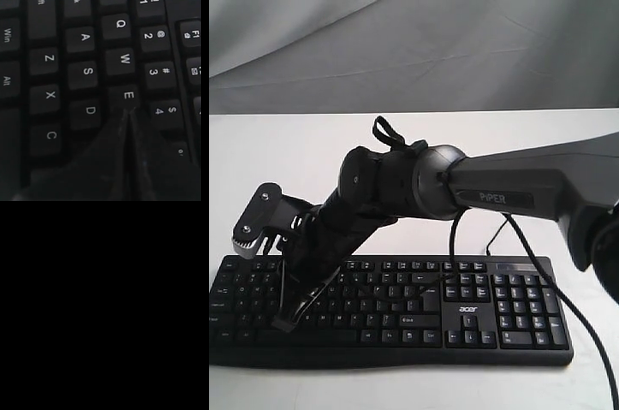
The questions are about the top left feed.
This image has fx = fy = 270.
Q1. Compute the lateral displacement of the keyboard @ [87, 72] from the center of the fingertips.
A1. Left 2.0 centimetres.

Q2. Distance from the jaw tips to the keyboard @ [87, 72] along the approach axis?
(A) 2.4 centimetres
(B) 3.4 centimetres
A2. (A) 2.4 centimetres

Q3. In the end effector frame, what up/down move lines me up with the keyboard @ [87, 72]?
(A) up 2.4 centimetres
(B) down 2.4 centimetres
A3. (A) up 2.4 centimetres

